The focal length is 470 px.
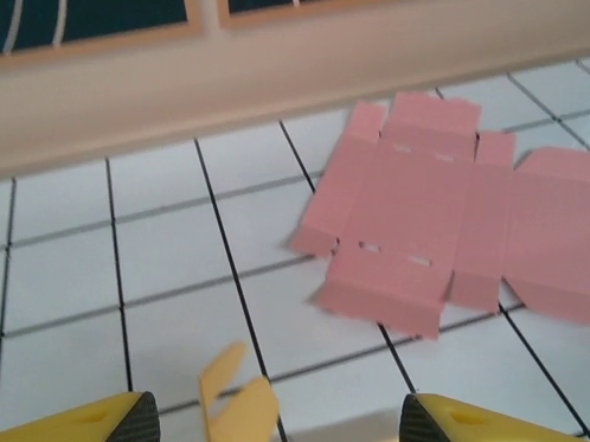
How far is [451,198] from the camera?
0.47 meters

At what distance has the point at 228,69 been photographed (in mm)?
528

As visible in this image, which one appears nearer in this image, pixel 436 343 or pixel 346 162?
pixel 436 343

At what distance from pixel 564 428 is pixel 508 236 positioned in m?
0.17

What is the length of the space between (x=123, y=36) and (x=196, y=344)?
0.32 meters

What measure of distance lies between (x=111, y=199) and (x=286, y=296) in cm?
21.3

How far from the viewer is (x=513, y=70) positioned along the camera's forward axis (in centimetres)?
63.0

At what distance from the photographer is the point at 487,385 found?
34.2 cm

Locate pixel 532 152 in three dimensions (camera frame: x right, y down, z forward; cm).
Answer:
(24.7, -7.1, 50.1)

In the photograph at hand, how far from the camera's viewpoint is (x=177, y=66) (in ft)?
1.67

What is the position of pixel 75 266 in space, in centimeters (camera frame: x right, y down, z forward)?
(-20.0, 4.1, 41.4)

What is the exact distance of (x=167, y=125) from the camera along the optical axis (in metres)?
0.55

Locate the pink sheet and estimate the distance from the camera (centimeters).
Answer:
(453, 224), 44.2 centimeters

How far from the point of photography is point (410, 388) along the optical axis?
340 millimetres

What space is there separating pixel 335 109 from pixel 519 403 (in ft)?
1.21

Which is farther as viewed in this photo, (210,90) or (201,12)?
(210,90)

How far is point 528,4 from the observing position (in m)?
0.60

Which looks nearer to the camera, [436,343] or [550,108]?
[436,343]
